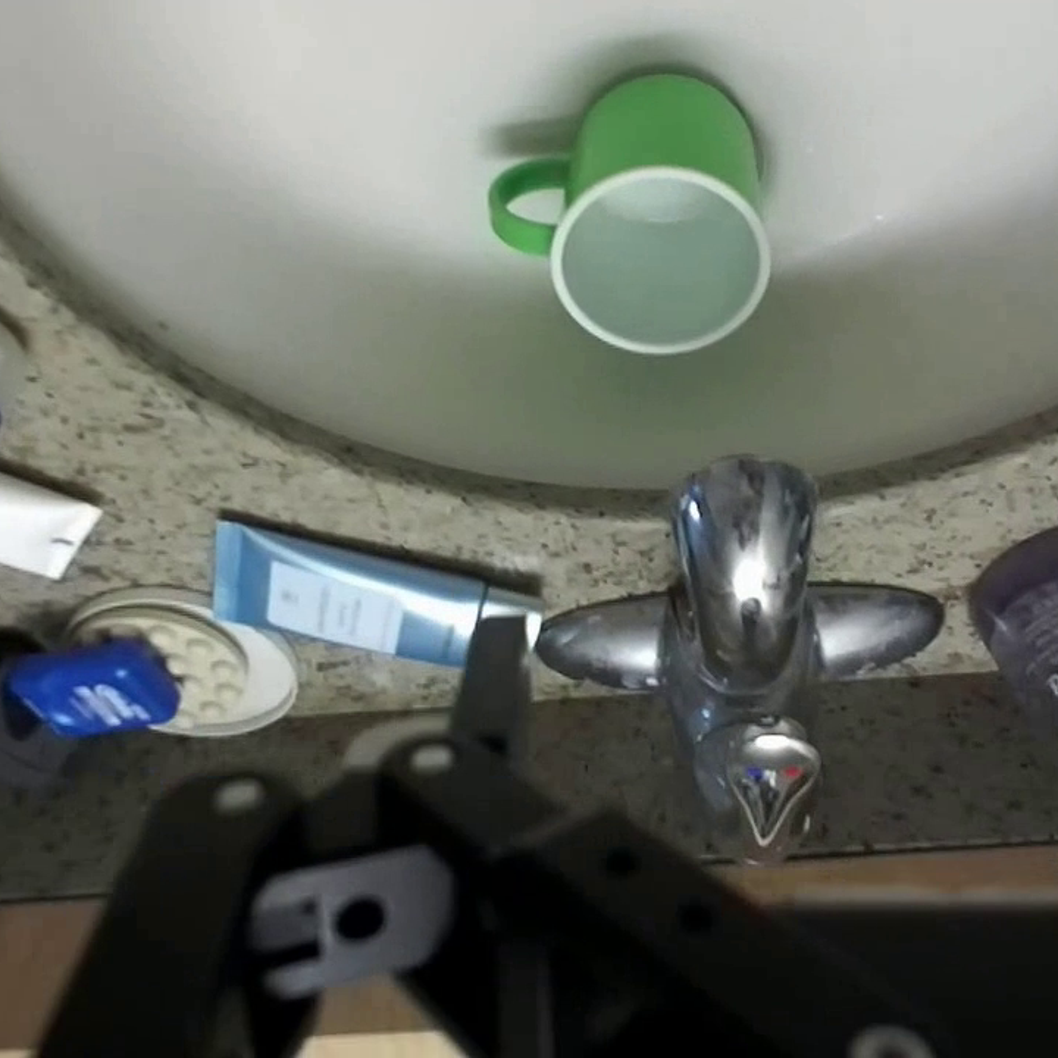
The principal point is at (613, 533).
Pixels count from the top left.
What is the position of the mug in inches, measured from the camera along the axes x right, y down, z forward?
(0.7, -5.2, 14.3)
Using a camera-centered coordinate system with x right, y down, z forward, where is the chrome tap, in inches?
(1.4, 0.5, 11.7)
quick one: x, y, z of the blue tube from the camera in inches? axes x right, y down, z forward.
(-3.8, 0.9, 15.2)
